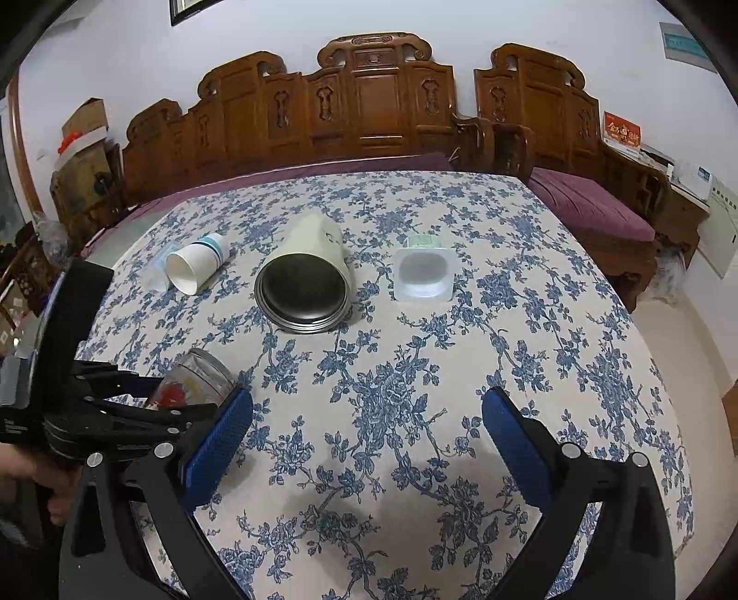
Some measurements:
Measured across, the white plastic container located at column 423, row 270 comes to 66 mm.
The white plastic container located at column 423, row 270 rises 59 mm from the work surface.
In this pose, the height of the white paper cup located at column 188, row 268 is 63 mm.
